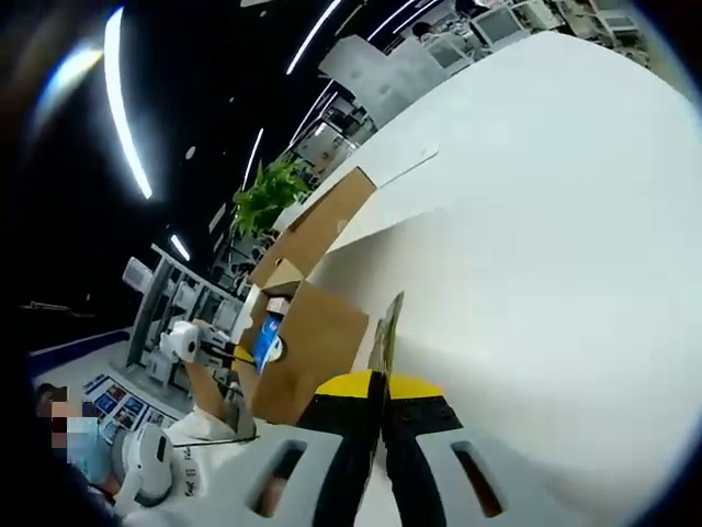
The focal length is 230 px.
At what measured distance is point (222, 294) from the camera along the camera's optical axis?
2.077 meters

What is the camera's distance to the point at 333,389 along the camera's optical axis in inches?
3.40

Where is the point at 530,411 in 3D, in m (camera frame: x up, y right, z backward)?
(-0.096, 0.107, -0.104)

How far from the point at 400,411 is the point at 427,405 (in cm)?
1.0

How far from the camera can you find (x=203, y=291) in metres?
2.042

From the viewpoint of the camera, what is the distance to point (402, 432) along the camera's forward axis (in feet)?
0.197

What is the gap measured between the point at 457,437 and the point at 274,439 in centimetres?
5.5

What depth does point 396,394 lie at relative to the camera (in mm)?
83

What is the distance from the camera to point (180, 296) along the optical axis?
1.892m

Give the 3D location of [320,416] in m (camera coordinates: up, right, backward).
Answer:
(-0.050, -0.017, -0.065)

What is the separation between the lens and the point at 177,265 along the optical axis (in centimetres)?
186.0

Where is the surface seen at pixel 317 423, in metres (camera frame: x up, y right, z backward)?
(-0.050, -0.017, -0.061)

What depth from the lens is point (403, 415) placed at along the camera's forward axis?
0.069 m

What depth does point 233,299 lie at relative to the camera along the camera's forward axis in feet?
7.109
